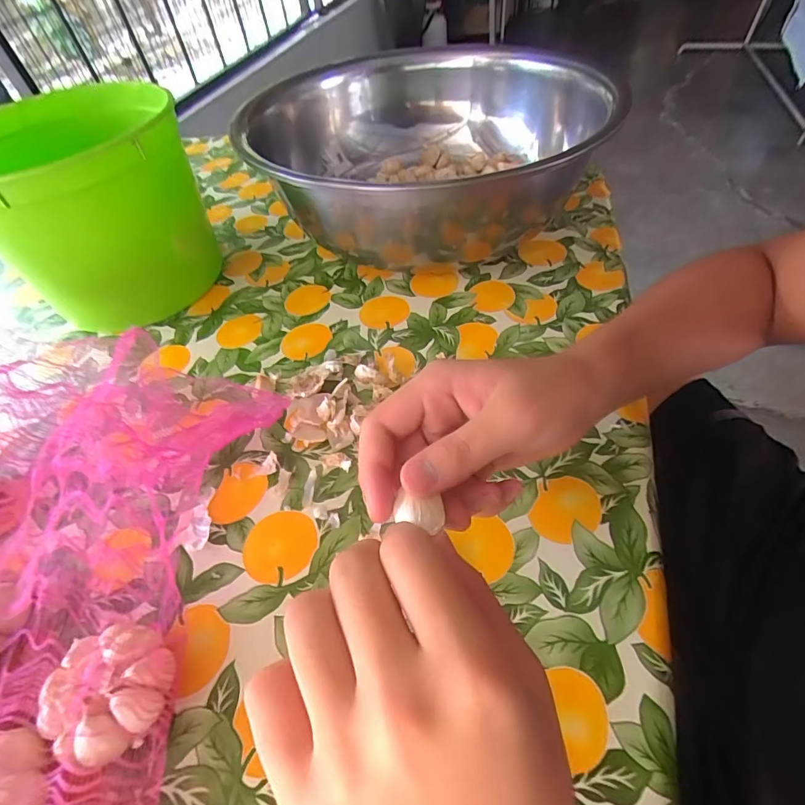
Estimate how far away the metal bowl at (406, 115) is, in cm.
50.6
